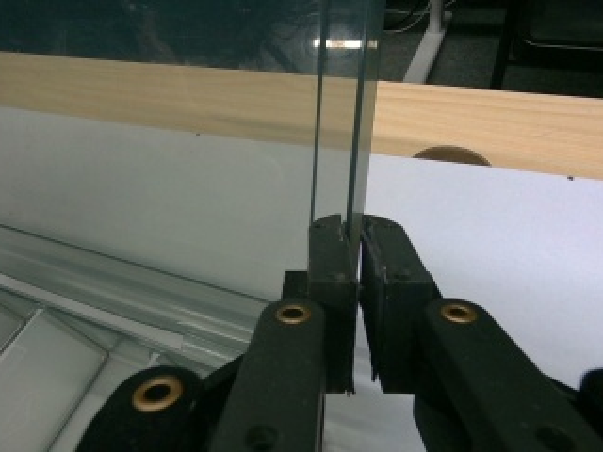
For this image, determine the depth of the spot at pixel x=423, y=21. roughly 59.3 inches
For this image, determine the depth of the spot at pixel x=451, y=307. roughly 2.8 inches
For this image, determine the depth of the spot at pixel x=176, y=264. roughly 5.2 inches
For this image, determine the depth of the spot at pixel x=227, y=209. roughly 4.5 inches
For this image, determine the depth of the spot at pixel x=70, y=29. roughly 4.6 inches
